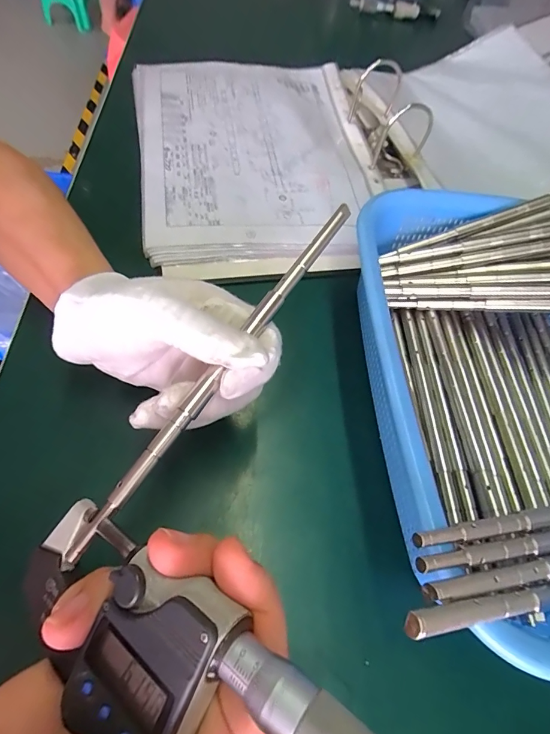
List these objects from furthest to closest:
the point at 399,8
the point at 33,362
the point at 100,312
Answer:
the point at 399,8, the point at 33,362, the point at 100,312

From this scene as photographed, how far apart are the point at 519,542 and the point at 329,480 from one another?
0.108m

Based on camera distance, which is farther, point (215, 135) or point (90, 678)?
point (215, 135)

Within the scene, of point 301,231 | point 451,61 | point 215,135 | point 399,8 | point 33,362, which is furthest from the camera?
point 399,8

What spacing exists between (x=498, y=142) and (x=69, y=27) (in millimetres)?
2133

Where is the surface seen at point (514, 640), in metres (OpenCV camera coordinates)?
(0.092, 0.105, 0.151)

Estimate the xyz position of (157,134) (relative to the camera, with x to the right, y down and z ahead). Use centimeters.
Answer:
(-11.5, -22.7, 38.3)

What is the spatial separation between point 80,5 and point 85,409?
199.9cm

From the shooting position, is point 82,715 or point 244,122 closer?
point 82,715

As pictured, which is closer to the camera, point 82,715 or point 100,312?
point 82,715

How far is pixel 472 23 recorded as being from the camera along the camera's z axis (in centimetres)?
64.5

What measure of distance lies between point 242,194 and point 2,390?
0.250 meters

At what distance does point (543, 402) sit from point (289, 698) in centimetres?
27.1

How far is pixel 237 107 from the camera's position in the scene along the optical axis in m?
0.424

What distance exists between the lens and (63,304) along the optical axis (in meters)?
0.201

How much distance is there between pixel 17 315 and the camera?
0.753 metres

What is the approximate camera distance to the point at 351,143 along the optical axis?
428 mm

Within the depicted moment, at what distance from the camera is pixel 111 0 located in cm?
149.4

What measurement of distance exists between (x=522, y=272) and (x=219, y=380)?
9.23 inches

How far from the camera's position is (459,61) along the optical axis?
1.639 ft

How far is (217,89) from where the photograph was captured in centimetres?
42.8

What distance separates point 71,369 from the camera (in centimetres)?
26.8

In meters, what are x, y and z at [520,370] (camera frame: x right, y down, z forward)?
(0.187, 0.003, 0.299)
